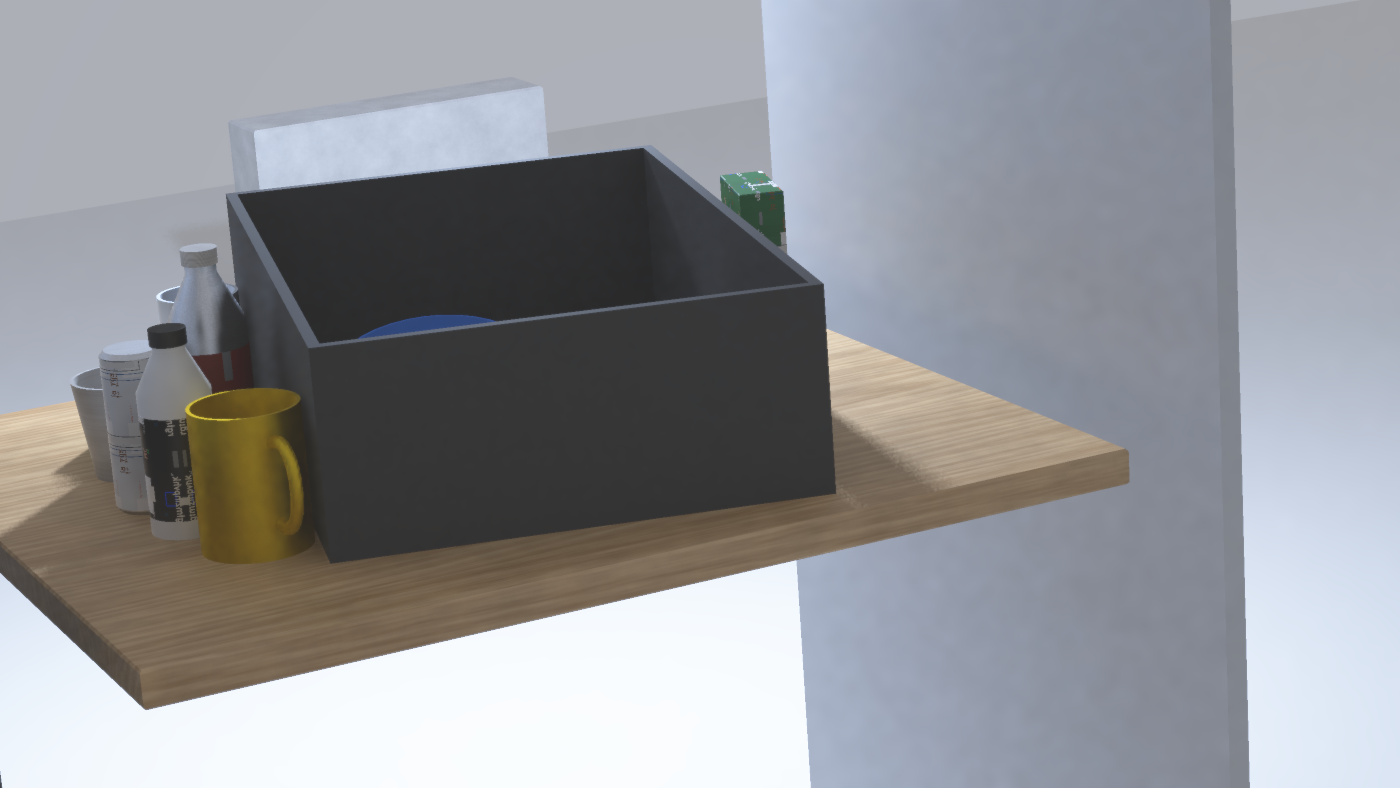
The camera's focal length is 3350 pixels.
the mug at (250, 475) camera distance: 2.54 m
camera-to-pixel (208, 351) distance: 2.70 m
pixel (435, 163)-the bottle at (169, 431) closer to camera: The bottle at (169, 431)
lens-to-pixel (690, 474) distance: 2.59 m
